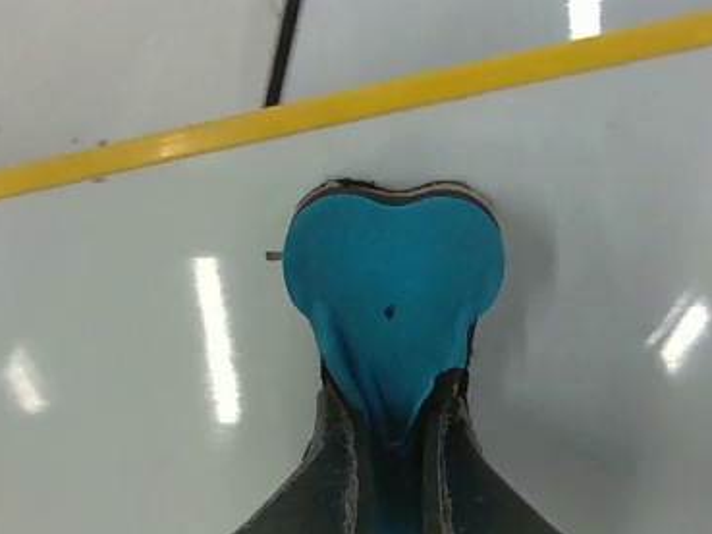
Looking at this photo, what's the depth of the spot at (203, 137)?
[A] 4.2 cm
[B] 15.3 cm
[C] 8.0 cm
[B] 15.3 cm
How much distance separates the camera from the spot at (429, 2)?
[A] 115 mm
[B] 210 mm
[B] 210 mm
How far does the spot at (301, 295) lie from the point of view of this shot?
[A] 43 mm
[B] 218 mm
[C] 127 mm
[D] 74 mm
[C] 127 mm
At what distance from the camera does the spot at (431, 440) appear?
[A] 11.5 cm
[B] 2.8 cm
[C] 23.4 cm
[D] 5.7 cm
[A] 11.5 cm
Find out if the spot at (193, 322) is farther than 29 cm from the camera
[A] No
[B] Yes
[A] No
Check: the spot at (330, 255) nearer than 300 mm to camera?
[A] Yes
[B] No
[A] Yes
